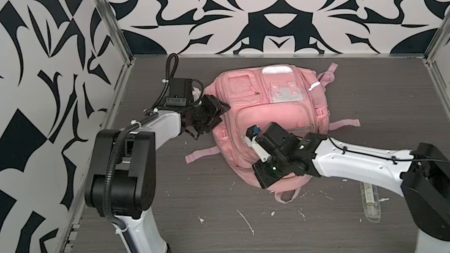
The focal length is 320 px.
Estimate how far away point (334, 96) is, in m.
1.136
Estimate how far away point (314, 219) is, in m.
0.858
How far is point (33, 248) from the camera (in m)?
0.771
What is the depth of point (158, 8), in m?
1.120
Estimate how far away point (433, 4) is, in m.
1.113
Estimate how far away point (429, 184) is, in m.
0.475
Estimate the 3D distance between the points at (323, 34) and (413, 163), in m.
0.786
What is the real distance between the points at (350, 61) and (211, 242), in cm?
80.4
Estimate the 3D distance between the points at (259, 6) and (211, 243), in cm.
75.4
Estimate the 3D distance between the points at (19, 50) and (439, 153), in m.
0.889
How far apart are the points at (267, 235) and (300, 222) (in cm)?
9.5
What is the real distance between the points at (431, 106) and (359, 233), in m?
0.559
